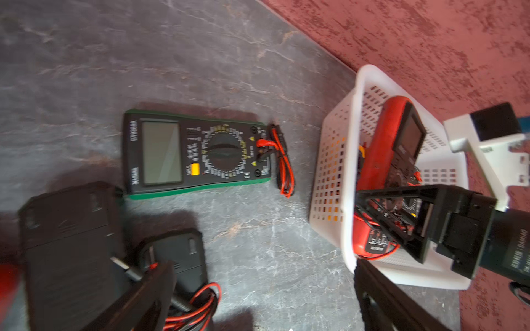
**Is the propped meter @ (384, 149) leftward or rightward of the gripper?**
right

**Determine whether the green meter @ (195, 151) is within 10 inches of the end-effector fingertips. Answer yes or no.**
Yes

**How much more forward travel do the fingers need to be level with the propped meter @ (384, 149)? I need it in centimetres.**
14.3

